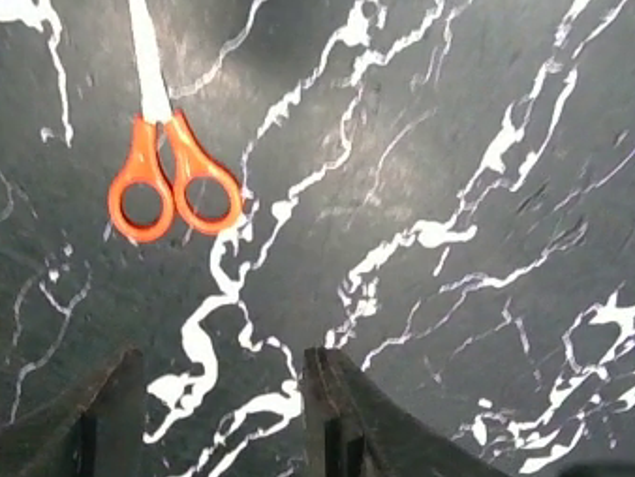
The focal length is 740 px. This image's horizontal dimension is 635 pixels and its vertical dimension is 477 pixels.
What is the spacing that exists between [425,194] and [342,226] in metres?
0.032

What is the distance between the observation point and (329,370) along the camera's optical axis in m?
0.124

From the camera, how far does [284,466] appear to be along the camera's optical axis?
0.334 metres

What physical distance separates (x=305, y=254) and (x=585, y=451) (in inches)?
6.36

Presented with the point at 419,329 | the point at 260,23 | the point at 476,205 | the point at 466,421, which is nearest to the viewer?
the point at 260,23

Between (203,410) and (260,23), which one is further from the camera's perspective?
(203,410)

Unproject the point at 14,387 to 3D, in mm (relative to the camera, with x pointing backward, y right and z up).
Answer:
(-308, -131, -65)

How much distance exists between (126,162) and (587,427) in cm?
22.5

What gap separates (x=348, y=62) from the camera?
247mm

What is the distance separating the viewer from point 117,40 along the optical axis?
24.1 cm

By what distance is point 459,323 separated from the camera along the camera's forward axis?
0.299 meters

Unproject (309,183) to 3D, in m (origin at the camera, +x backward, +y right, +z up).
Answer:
(-0.267, -0.003, 0.020)

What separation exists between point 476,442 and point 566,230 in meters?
0.108

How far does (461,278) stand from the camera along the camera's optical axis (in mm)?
288

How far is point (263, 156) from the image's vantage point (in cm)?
26.2

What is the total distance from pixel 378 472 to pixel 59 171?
213 mm

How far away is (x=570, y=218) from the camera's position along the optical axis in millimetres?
277

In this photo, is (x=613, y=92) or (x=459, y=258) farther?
(x=459, y=258)

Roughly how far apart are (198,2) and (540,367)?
197mm

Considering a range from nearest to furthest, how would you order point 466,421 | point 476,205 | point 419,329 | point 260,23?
point 260,23 → point 476,205 → point 419,329 → point 466,421

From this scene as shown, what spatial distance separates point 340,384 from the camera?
116 mm

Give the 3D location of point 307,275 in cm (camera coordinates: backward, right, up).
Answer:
(-28.5, -0.4, -1.4)

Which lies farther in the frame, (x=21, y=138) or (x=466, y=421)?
(x=466, y=421)
